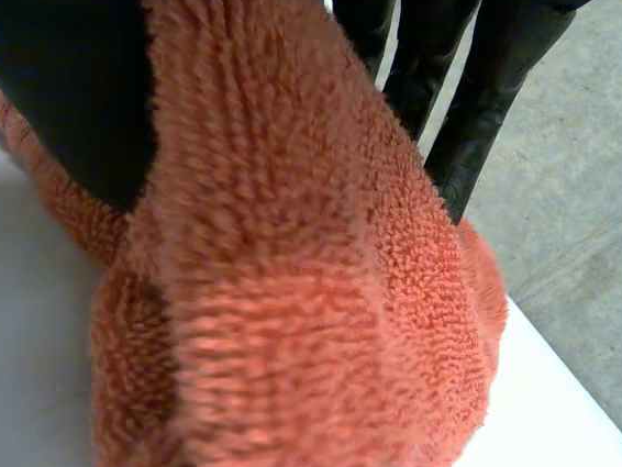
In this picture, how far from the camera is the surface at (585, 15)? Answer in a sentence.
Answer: In this image, the depth of the surface at (585, 15) is roughly 61.6 cm.
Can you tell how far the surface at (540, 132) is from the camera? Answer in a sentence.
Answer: The surface at (540, 132) lies at roughly 62.7 cm from the camera.
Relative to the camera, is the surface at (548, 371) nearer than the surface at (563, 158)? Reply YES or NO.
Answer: YES
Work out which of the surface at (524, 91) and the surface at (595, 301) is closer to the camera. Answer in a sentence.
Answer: Of the surface at (524, 91) and the surface at (595, 301), nearest the camera position is the surface at (595, 301).
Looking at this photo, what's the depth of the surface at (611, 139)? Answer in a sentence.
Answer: In camera coordinates, the surface at (611, 139) has a depth of 57.5 cm.
